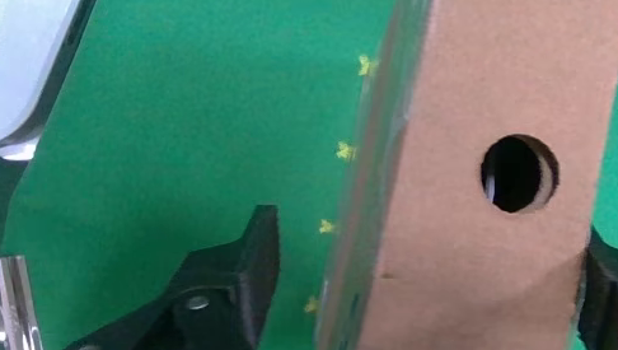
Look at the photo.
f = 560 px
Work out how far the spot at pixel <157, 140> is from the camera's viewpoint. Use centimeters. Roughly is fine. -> 39 cm.
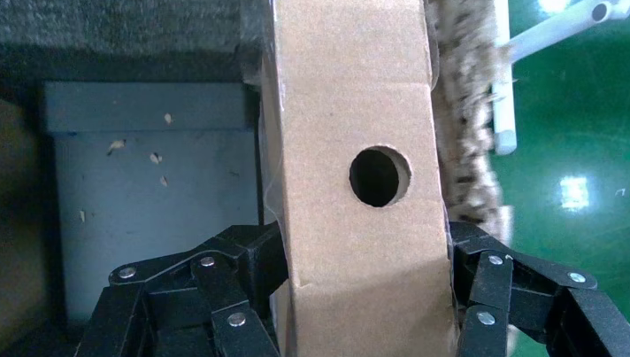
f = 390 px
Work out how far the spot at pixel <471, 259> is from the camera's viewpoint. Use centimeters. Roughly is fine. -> 12 cm.
